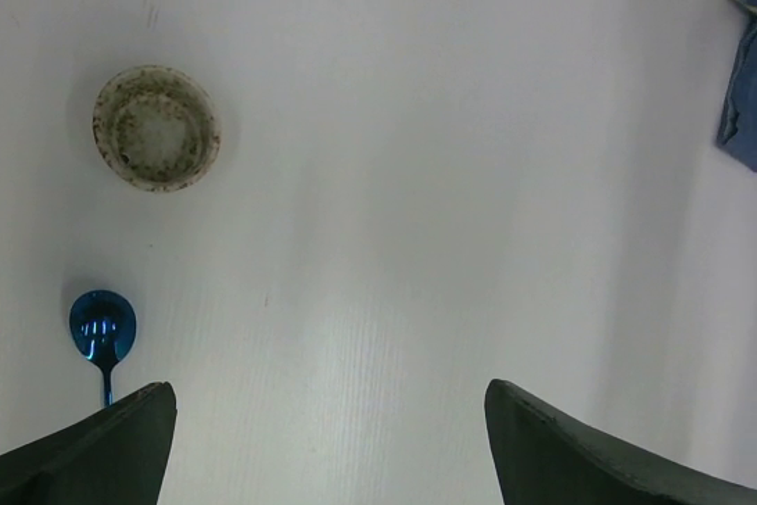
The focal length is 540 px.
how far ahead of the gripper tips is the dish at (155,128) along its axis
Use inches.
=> 9 inches
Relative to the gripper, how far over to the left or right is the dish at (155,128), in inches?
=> left by 4 inches
